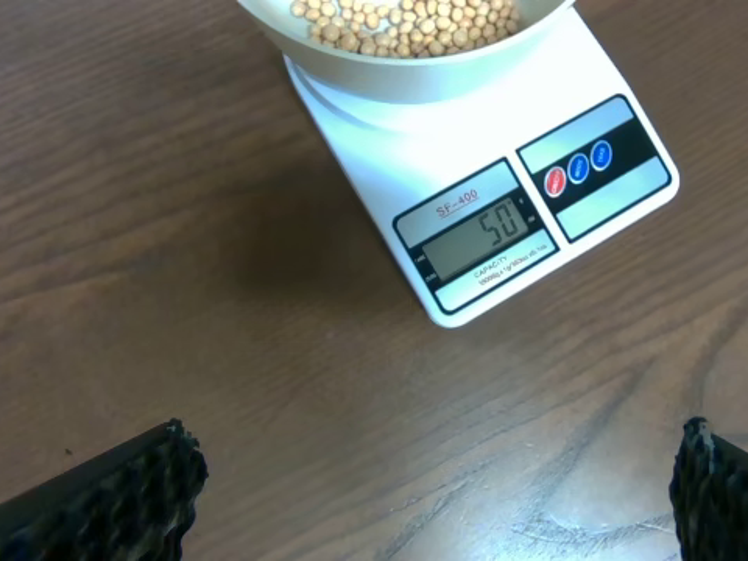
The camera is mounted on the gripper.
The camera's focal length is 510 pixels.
What's the distance to the white scale at [505, 173] from the camera position?
(A) 25.6 cm (B) 16.0 cm (C) 41.0 cm
-> A
Relative to my fingertips, how far to the side is the white scale at [505, 173]?
(A) right by 3.2 cm (B) left by 3.2 cm
-> A
Vertically, in the tool's frame, how far is it from the tool tip's line to the white scale at [505, 173]?
-> Up by 0.9 cm
